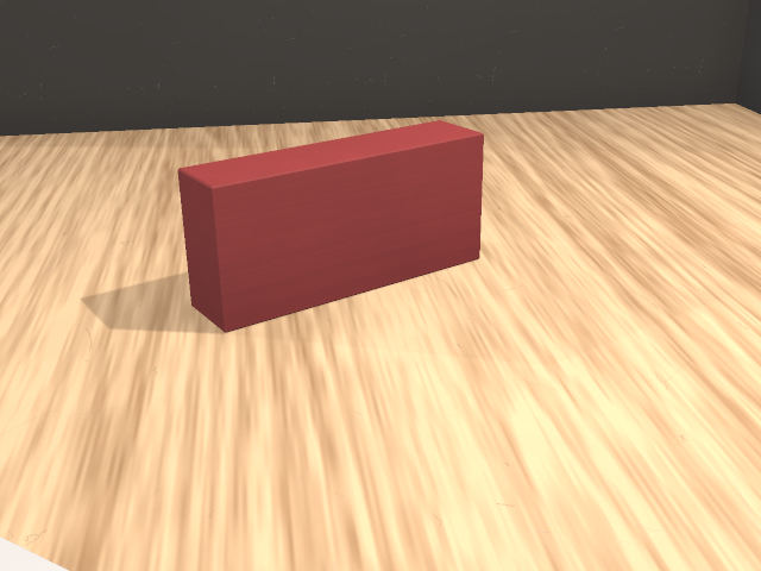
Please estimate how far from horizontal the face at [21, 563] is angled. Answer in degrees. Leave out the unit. 0
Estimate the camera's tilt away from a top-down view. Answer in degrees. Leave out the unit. 66
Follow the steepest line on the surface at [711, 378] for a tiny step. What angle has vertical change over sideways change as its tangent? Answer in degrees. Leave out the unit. 0
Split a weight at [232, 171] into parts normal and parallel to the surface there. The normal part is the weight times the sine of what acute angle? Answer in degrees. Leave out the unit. 90
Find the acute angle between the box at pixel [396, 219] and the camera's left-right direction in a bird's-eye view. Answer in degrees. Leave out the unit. 35
